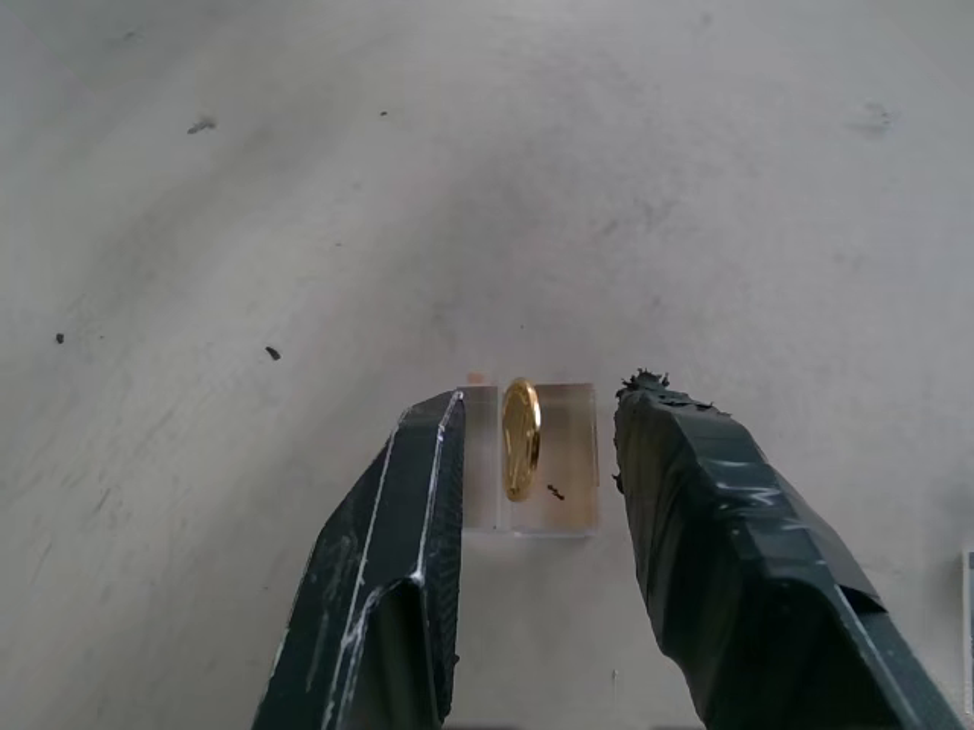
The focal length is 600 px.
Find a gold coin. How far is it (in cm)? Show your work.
Position in the image: (522, 411)
Edges: (522, 379), (522, 499)
Apparent size = 499 − 379 = 120 px
Physical size ≈ 2.4 cm
Distance from the camera = focal length × physical size ÷ apparent size = 600 × 2.4 ÷ 120 = 12.0 cm
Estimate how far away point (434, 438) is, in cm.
7.7
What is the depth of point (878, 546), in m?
0.119
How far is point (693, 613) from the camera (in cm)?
6.8
